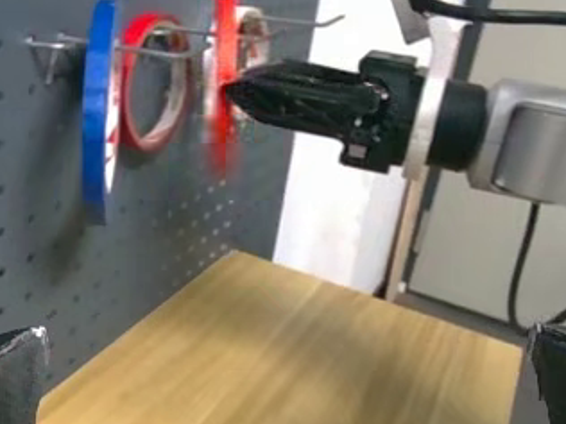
Out of pixel (x=518, y=120) and pixel (x=165, y=271), the one further from the camera is pixel (x=165, y=271).
The depth of pixel (x=326, y=328) is 59.1cm.
From pixel (x=274, y=274) to pixel (x=188, y=369) it is 18.7cm.
Pixel (x=274, y=274) is at a depth of 66.5cm.
The camera is separated from pixel (x=188, y=369) by 49.6cm.
